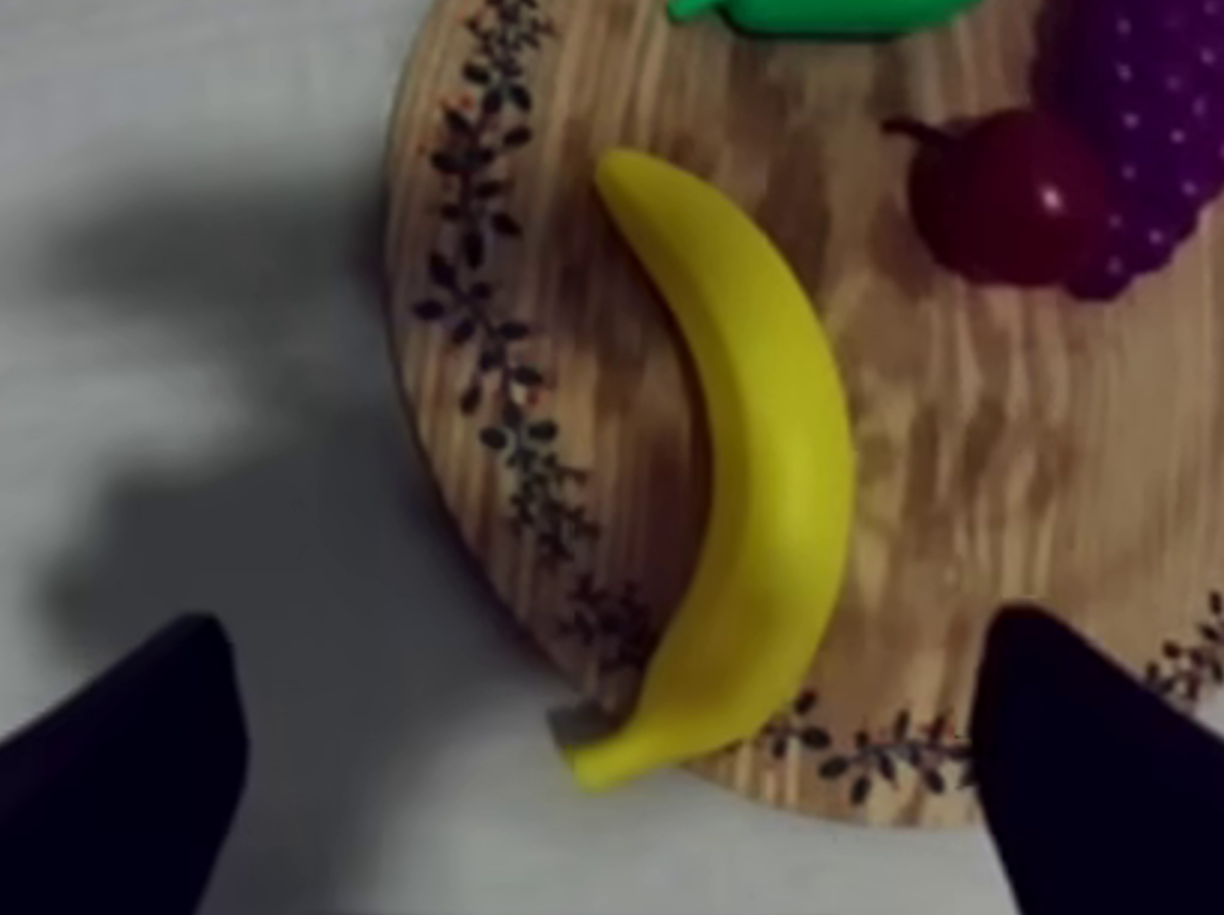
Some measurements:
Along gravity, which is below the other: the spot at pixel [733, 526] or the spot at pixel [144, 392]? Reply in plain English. It's the spot at pixel [144, 392].
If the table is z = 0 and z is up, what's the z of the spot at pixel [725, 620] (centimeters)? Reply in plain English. Its height is 3.4 cm.
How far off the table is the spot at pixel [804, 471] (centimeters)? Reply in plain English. It's 4.0 cm up.
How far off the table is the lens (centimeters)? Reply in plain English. It's 27.4 cm up.
